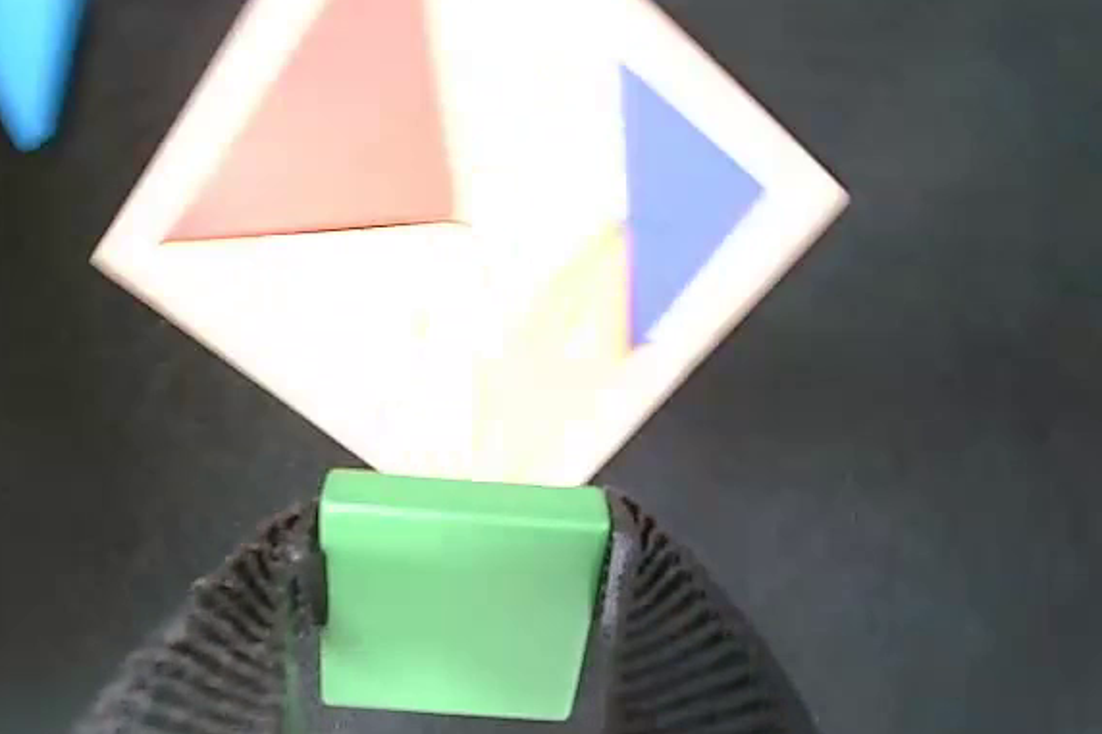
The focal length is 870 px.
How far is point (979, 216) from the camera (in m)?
0.207
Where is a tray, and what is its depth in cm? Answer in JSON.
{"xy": [128, 255], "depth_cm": 20.7}
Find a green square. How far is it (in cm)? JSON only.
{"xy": [455, 596], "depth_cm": 12.6}
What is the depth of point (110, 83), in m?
0.197
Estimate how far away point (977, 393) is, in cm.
22.0
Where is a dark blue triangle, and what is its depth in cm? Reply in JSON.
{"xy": [677, 189], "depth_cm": 20.3}
